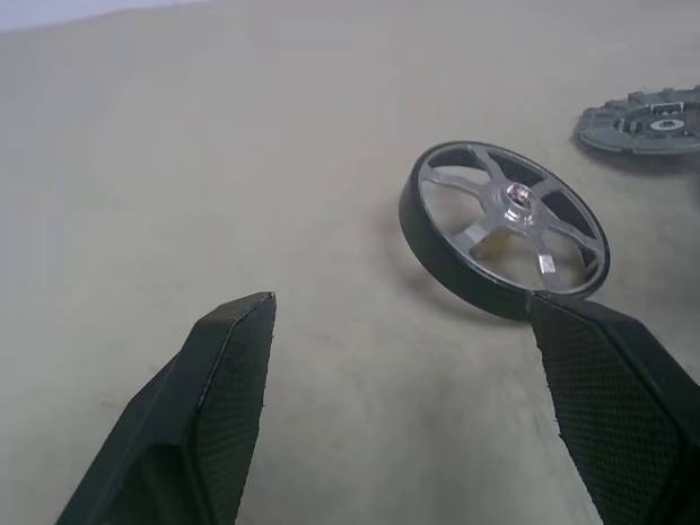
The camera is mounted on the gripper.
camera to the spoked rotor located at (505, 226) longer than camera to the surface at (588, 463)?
Yes
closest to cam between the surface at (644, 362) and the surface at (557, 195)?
The surface at (644, 362)
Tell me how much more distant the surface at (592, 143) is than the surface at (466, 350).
2.9 inches
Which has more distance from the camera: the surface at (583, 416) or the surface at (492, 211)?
The surface at (492, 211)
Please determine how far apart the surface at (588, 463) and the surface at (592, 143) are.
6.8 inches
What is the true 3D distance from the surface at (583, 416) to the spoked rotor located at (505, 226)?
2.6 inches
